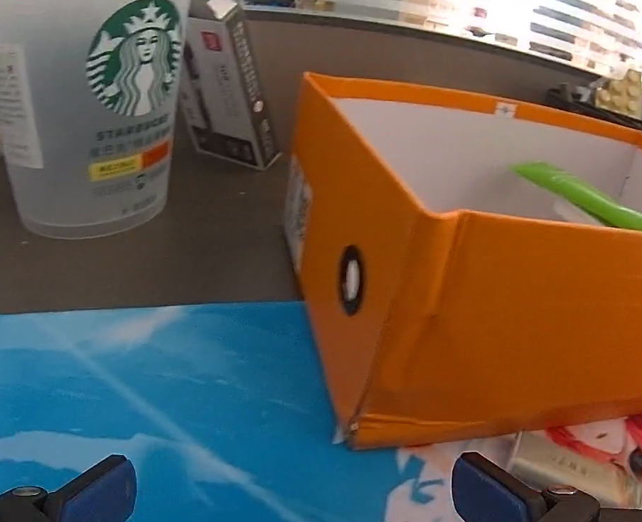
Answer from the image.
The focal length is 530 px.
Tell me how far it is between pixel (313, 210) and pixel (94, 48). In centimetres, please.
15.2

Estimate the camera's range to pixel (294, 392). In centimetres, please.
22.7

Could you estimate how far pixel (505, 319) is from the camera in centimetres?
17.6

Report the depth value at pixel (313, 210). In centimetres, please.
27.0

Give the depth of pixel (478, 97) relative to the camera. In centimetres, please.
34.0

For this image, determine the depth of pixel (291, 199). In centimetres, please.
32.5

